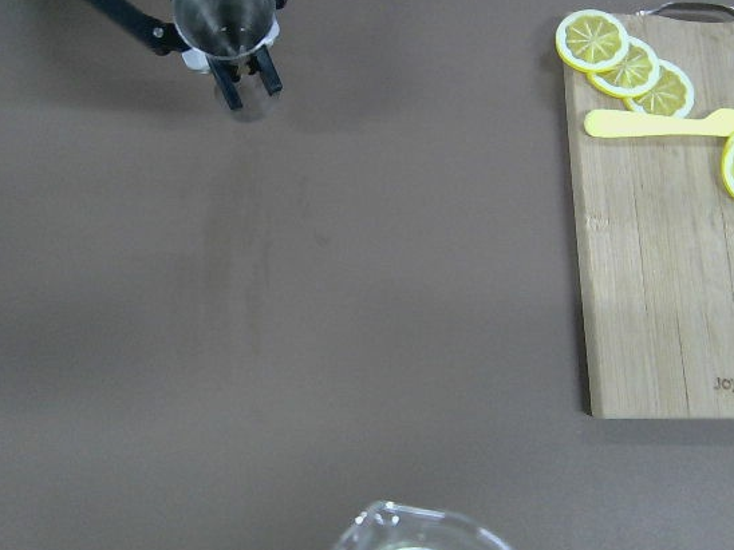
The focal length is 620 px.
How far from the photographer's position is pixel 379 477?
43.5 centimetres

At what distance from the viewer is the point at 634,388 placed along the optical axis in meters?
0.444

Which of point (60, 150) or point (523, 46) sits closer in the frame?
point (60, 150)

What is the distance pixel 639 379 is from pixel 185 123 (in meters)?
0.392

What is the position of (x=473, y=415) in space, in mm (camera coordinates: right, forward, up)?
(77, 449, -102)

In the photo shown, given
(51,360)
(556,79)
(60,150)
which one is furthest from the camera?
(556,79)

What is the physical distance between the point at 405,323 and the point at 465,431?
89 mm

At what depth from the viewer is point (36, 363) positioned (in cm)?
43.8

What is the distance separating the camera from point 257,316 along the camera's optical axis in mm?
456

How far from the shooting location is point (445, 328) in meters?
0.462

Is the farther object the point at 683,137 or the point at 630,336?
the point at 683,137

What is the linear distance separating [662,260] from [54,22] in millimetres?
517

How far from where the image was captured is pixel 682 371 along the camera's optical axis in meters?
0.449

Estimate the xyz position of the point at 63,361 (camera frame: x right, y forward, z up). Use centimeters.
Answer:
(-21.6, 43.9, -6.2)

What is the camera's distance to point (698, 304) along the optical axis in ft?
1.512

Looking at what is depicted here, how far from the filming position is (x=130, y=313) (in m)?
0.450

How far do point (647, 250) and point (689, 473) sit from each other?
16.3 cm

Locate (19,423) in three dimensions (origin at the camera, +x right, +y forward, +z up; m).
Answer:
(-0.241, 0.428, -0.103)

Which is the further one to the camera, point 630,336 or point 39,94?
point 39,94

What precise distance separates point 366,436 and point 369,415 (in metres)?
0.015

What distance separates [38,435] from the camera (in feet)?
1.401

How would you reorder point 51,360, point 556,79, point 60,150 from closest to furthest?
point 51,360, point 60,150, point 556,79

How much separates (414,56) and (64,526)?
17.23 inches
